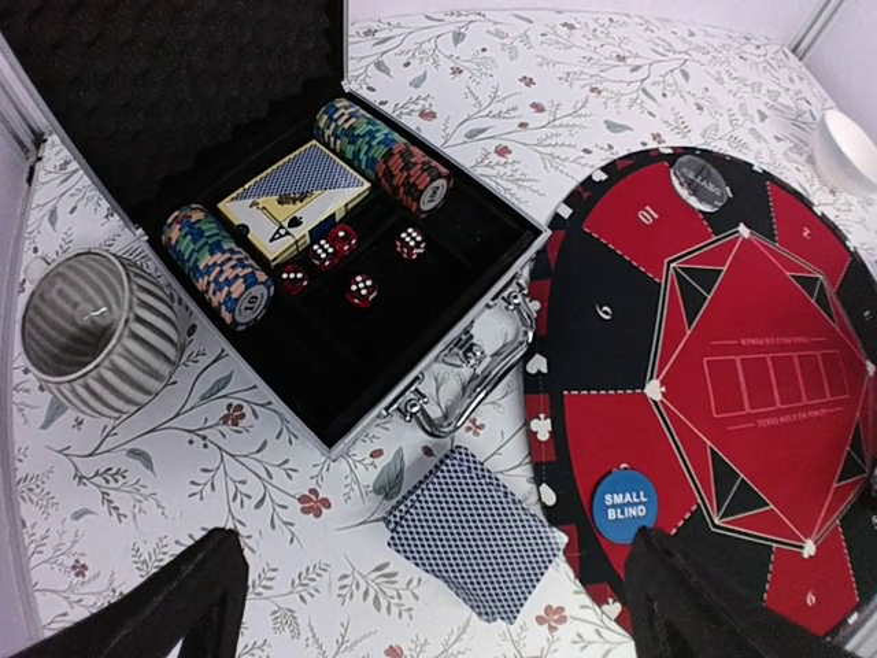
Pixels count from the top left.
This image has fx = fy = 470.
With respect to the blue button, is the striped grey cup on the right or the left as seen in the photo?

left

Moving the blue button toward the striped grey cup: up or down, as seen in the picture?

up

